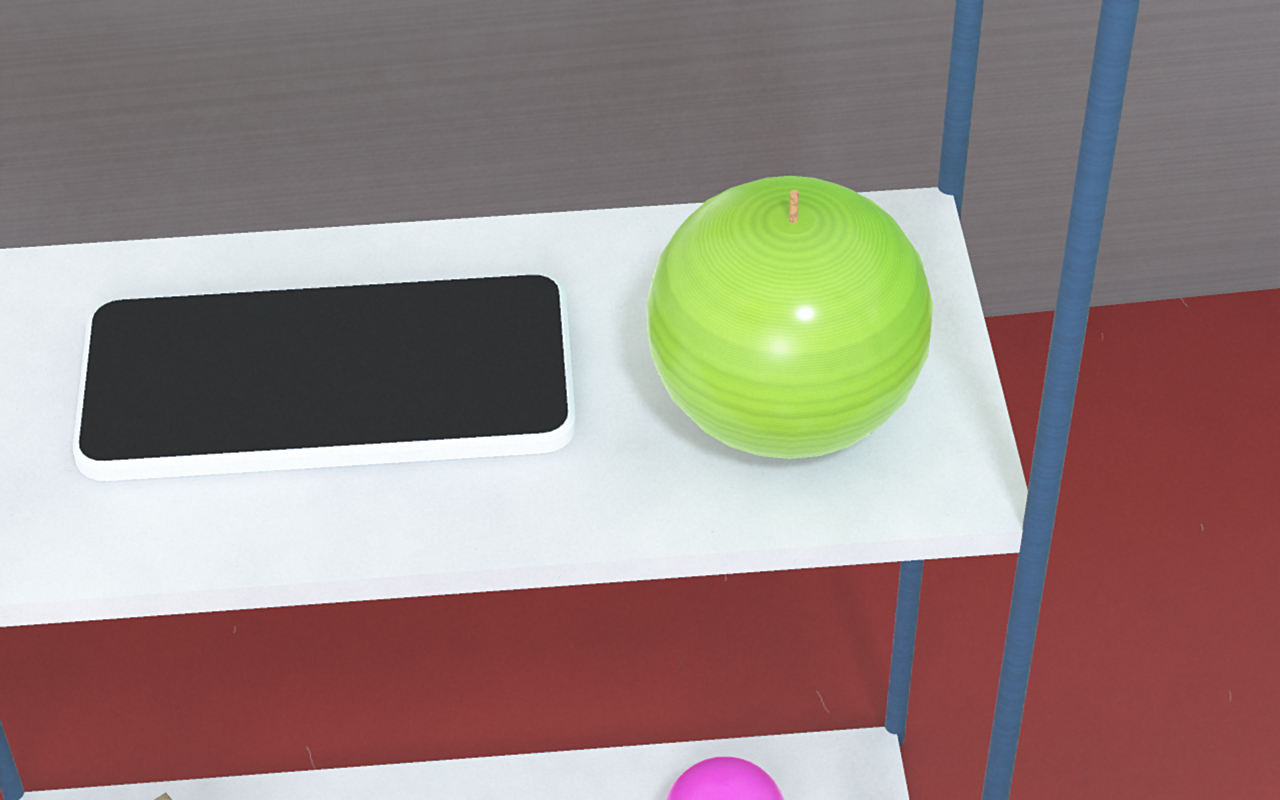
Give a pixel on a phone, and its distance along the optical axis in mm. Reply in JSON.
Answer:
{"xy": [324, 377], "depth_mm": 764}

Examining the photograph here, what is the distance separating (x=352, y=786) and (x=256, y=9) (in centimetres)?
32.6

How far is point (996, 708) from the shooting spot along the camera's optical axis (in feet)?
2.593

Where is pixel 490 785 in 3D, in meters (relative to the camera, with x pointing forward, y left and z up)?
(1.035, 0.062, -0.160)

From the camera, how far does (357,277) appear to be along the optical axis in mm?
806

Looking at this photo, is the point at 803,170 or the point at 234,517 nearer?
the point at 234,517

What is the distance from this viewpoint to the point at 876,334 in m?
0.701

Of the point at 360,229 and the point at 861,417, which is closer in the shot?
the point at 861,417

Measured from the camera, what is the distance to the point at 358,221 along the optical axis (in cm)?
113.7

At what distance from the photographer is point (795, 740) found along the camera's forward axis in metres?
1.048

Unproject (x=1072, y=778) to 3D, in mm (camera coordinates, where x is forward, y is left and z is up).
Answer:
(1045, -181, -158)

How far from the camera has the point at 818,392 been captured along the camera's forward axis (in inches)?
27.59

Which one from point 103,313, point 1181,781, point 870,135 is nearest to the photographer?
point 103,313

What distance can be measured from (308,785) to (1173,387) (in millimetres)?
457

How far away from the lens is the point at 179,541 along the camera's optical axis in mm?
730

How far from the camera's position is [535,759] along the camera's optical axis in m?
1.044

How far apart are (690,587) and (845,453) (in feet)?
1.234
